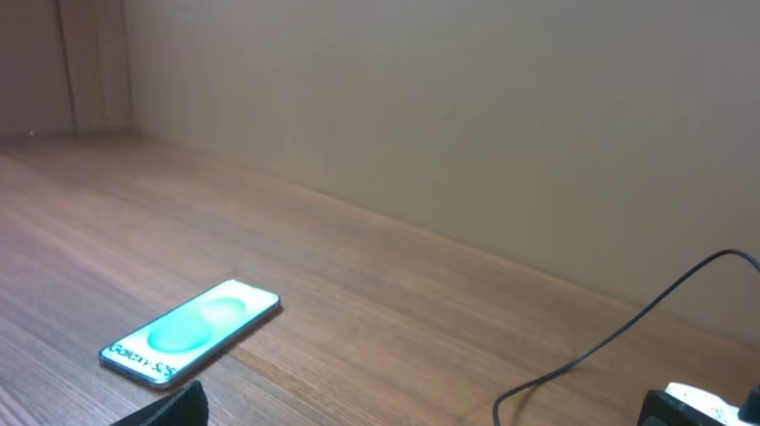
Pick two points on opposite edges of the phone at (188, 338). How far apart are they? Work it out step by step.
Real size: about 14.4 cm
Edge pixels: (125, 374), (270, 292)
Size in the image = sqrt((270 - 125)^2 + (374 - 292)^2) = 167 px
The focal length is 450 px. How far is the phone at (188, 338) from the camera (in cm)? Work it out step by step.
Distance from the camera = focal length * real size / size in the image = 450 * 14.4 / 167 = 38.8 cm
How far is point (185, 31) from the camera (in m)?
0.806
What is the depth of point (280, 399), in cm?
33.9
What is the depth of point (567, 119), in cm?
56.0
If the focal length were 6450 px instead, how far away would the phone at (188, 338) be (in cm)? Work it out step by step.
Distance from the camera = focal length * real size / size in the image = 6450 * 14.4 / 167 = 556.2 cm
